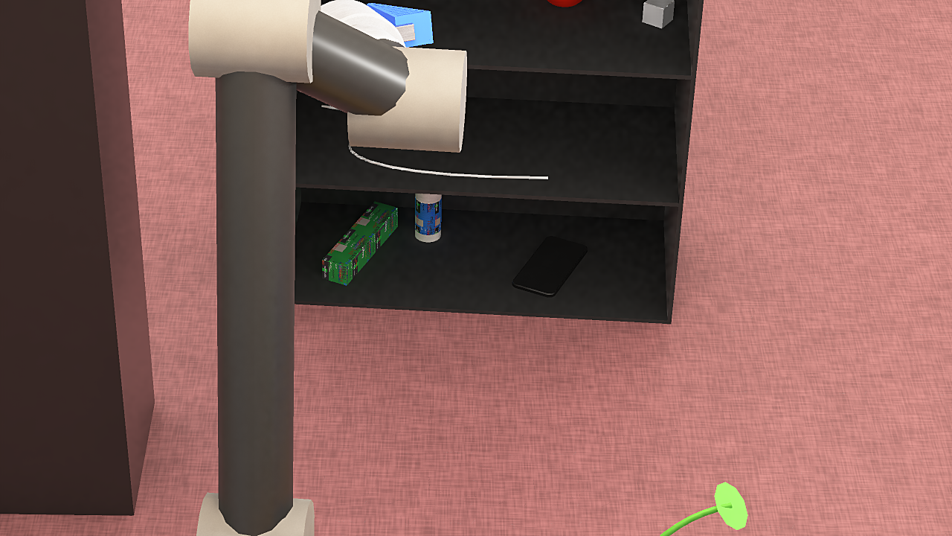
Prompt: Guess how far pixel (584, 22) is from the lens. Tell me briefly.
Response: Around 3.28 m.

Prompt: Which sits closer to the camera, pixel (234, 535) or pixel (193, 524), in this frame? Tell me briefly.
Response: Pixel (234, 535) is closest.

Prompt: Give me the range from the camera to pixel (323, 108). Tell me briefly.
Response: Estimated at 3.50 m.

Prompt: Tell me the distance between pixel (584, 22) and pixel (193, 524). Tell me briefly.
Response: ~0.99 m

